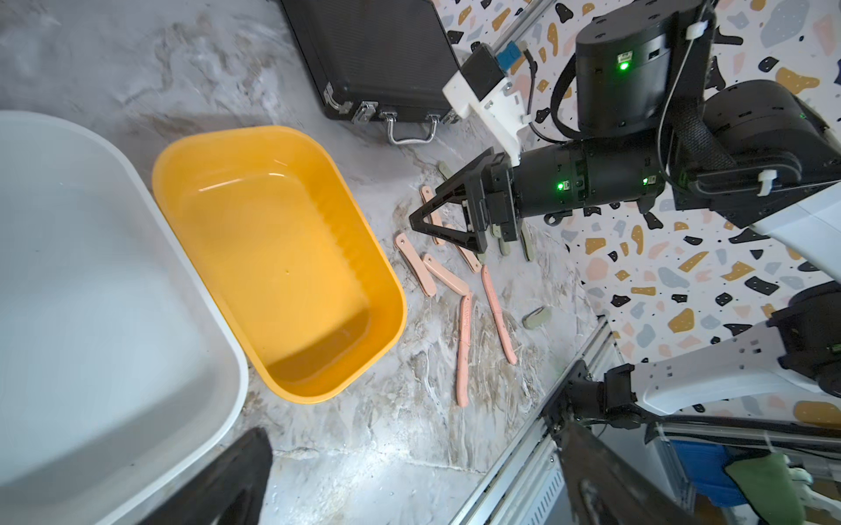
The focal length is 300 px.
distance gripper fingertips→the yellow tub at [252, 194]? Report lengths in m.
0.320 m
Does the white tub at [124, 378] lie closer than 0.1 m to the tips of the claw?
no
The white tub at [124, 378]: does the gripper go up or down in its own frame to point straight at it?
down
